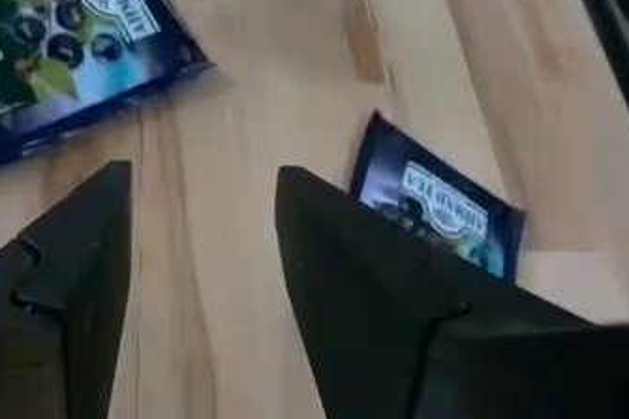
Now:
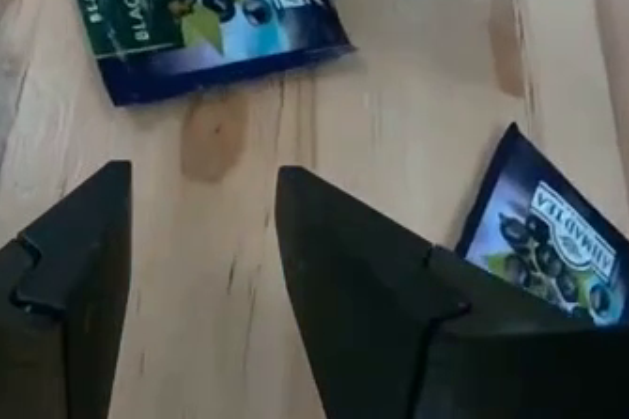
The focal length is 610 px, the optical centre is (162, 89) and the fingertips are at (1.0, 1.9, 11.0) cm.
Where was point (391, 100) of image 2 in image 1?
[254, 111]
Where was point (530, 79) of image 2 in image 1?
[389, 65]
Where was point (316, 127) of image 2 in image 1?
[181, 154]
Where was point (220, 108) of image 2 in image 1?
[79, 156]
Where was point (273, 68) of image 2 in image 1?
[129, 104]
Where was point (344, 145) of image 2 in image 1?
[211, 166]
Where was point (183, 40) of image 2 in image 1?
[34, 95]
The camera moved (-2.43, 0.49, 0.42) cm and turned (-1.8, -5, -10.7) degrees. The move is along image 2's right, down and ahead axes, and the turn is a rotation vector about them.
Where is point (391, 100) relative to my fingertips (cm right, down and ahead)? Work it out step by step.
Match in image 1: (254, 111)
Lens distortion: small
Without the rotation = (254, 111) rotated by (1.8, 5, 10.7) degrees = (305, 114)
Disparity in x = 305 − 391 = -86 px
Pixels from centre = 305 − 162 = 143 px
Depth = (focal length × move right − pixels from centre × move ahead) ÷ disparity = (610 × (-2.43) − 143 × 0.42) ÷ (-86) = (-1482.3 − 60.06) ÷ (-86) = -1542.36 ÷ (-86) = 17.9 cm
Right of the camera = (x − centre x) × depth ÷ focal length = (391 − 162) × 17.9 ÷ 610 = 6.7 cm
Down from the camera = (y − centre y) × depth ÷ focal length = (100 − 89) × 17.9 ÷ 610 = 0.3 cm
Offset = (right, down, depth) − fingertips = (6.7, 0.3, 17.9) − (1.0, 1.9, 11.0) = (5.7, -1.6, 6.9) cm
Between the fingers? no
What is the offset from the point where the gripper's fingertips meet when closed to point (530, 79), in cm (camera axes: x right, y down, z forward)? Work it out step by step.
Match in image 1: (389, 65)
Lens distortion: small
Without the rotation = (389, 65) rotated by (1.8, 5, 10.7) degrees = (454, 94)
Disparity in x = 454 − 530 = -76 px
Pixels from centre = 454 − 162 = 292 px
Depth = (focal length × move right − pixels from centre × move ahead) ÷ disparity = (610 × (-2.43) − 292 × 0.42) ÷ (-76) = (-1482.3 − 122.64) ÷ (-76) = -1604.94 ÷ (-76) = 21.1 cm
Right of the camera ≈ 12.9 cm
Down from the camera ≈ -0.3 cm
Offset = (right, down, depth) − fingertips = (12.9, -0.3, 21.1) − (1.0, 1.9, 11.0) = (11.9, -2.2, 10.1) cm
Between the fingers? no
